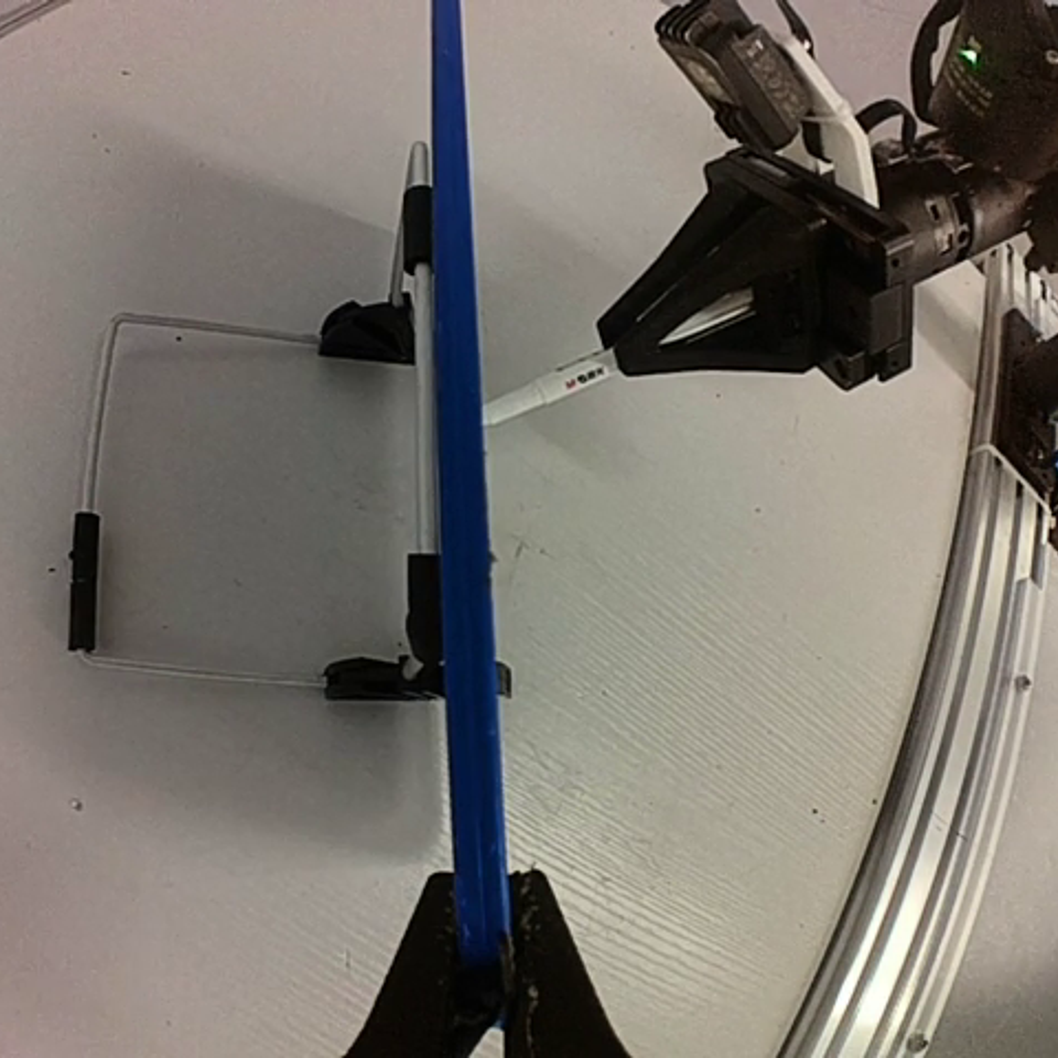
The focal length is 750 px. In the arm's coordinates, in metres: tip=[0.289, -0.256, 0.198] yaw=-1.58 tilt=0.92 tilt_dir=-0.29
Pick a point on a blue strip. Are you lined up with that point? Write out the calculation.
Blue strip: pixel (466, 567)
Going straight down, the gripper lands at: (325, 850)
Offset right in the picture ≈ -0.012 m, ignoring height (the point only appears right of the landing spot because of the viewpoint)
Offset up in the picture ≈ 0.039 m
Picture right, in the arm's axes = (cos(yaw), sin(yaw)) = (cos(-1.58), sin(-1.58)) = (-0.009, -1.000)
Picture up, in the arm's axes = (-sin(yaw), cos(yaw)) = (1.000, -0.009)
Move = offset right · picture right + offset up · picture up = -0.012 · (-0.009, -1.000) + 0.039 · (1.000, -0.009) = (0.039, 0.012) m
New position = tip + move = (0.289, -0.256) + (0.039, 0.012) = (0.328, -0.244) m
Length of the move = √(0.039² + 0.012²) = 0.041 m
Lined up (within 0.02 m)? 0.041 ≥ 0.02, so no
